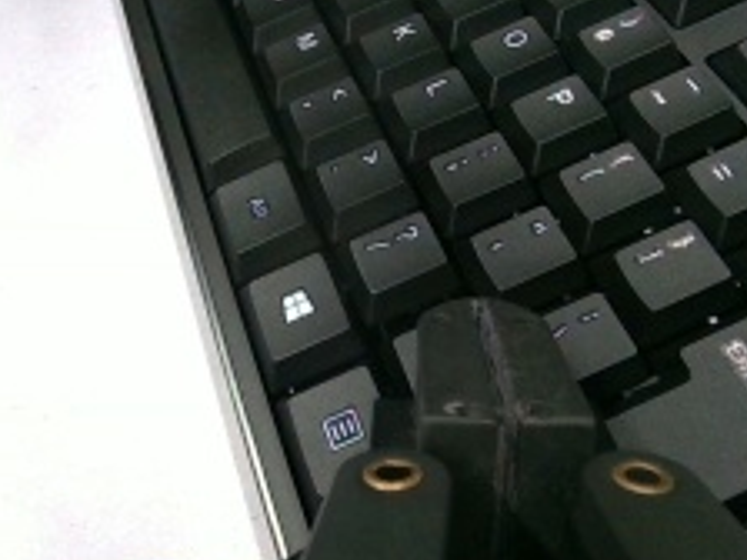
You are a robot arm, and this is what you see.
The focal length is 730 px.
gripper opening for one of the keys: 1.7 cm
